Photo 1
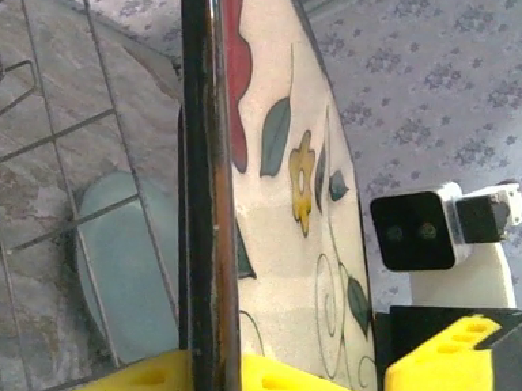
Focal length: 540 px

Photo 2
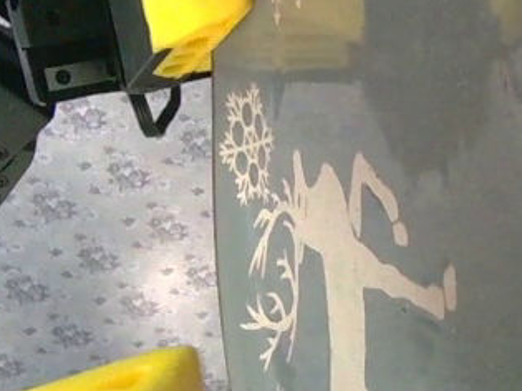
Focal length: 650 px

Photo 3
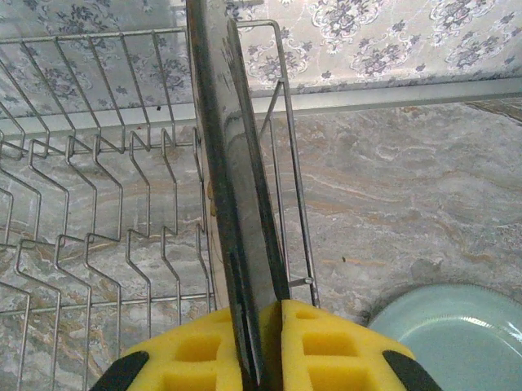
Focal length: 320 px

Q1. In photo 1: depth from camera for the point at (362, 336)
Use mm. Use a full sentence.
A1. Relative to the camera, the point at (362, 336) sits at a depth of 231 millimeters.

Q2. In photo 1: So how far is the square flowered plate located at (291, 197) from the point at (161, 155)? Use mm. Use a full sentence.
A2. The distance of the square flowered plate located at (291, 197) from the point at (161, 155) is about 565 millimeters.

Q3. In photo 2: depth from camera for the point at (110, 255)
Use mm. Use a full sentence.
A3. In camera coordinates, the point at (110, 255) has a depth of 816 millimeters.

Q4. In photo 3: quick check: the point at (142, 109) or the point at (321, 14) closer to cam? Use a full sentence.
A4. The nearer to the camera, of the point at (142, 109) and the point at (321, 14), is the point at (321, 14).

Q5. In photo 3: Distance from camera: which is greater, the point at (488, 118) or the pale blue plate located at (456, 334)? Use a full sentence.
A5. Of the point at (488, 118) and the pale blue plate located at (456, 334), the one sitting further away is the point at (488, 118).

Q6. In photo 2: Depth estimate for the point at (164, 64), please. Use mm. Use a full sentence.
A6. From the look of it, the point at (164, 64) is 233 millimeters from the camera.

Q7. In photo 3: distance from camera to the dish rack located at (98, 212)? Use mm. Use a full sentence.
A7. Relative to the camera, the dish rack located at (98, 212) sits at a depth of 322 millimeters.

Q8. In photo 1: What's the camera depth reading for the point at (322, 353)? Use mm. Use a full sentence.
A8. The photo places the point at (322, 353) at a depth of 169 millimeters.

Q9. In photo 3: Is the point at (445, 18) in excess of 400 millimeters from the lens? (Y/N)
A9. N

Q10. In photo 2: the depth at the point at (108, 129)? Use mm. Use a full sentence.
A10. The camera depth at the point at (108, 129) is 735 millimeters.

